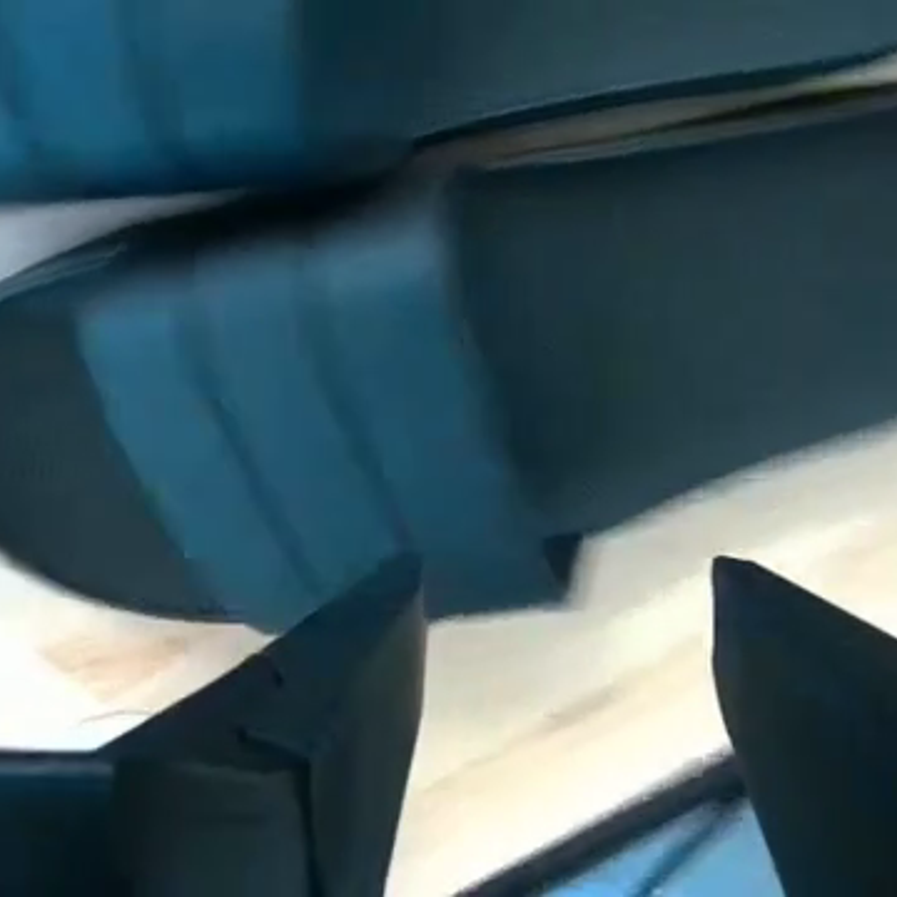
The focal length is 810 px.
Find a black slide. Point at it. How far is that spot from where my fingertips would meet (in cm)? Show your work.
Where the fingertips would meet: pixel (584, 596), depth ≈ 11.0 cm
Black slide: pixel (434, 370), depth ≈ 14.4 cm
Ahead = object depth - fingertip depth = 14.4 - 11.0 = 3.4 cm
Right of the fingertips ≈ -2.3 cm
Down from the fingertips ≈ -3.4 cm
Distance = sqrt(ahead^2 + right^2 + down^2) = sqrt(3.4^2 + (-2.3)^2 + (-3.4)^2) = 5.3 cm
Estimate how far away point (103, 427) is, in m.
0.17
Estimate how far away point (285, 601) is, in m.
0.17
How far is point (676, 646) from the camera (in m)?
0.26
